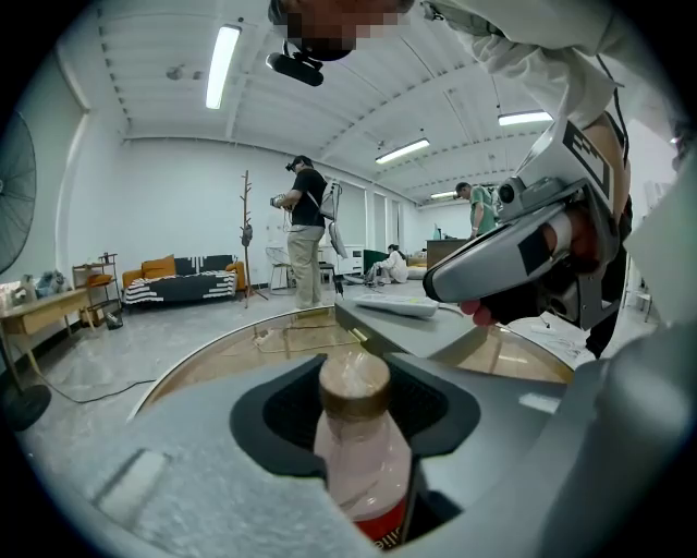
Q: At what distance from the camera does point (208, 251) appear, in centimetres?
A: 210.4 centimetres.
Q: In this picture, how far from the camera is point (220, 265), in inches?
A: 86.5 inches.
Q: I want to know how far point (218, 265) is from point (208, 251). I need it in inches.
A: 11.3 inches.
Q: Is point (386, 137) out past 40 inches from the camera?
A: Yes.
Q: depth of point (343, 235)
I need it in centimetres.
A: 404.1 centimetres.
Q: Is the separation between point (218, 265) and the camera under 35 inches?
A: No.
